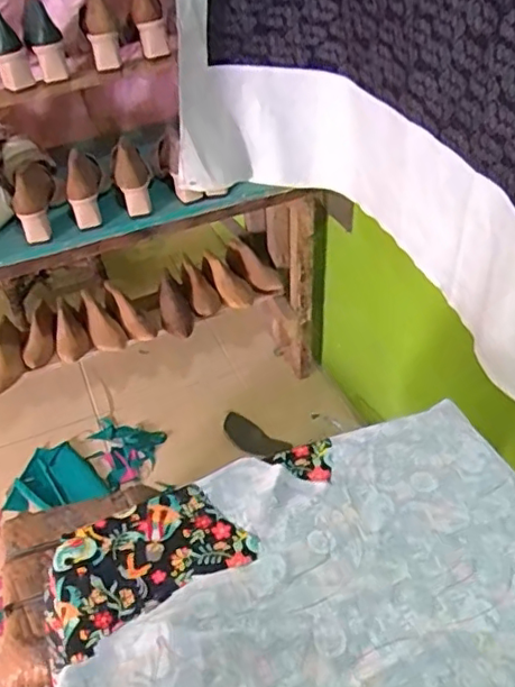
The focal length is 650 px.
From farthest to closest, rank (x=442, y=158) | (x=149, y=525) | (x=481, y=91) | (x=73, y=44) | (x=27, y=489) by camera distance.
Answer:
(x=27, y=489) > (x=73, y=44) > (x=442, y=158) > (x=481, y=91) > (x=149, y=525)

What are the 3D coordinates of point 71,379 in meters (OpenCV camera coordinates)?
(-0.492, 0.097, 1.691)

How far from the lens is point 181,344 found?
5.934ft

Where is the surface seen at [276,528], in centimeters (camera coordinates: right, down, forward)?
(1.9, 18.3, 63.5)

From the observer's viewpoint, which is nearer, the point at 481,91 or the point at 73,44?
the point at 481,91

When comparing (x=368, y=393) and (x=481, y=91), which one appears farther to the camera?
(x=368, y=393)

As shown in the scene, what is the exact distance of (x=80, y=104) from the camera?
146.1 cm

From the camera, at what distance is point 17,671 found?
3.212 feet

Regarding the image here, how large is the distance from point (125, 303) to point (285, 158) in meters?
0.538

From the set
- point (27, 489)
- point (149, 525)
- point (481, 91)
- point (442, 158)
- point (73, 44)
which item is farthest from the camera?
point (27, 489)

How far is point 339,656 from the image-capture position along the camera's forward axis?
0.530 m

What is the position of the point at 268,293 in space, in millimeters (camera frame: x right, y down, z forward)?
(27, -122, 1623)

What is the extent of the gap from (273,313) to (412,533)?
1125 millimetres

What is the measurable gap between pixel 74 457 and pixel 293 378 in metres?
0.601

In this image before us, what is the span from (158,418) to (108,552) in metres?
1.062

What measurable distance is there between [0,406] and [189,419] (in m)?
0.499

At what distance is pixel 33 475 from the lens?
5.079ft

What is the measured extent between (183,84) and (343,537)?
0.901 m

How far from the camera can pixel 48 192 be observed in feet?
4.261

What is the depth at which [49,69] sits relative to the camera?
1.190 m

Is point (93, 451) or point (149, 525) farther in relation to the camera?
point (93, 451)

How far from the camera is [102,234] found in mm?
1265

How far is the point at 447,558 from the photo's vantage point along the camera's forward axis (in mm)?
608
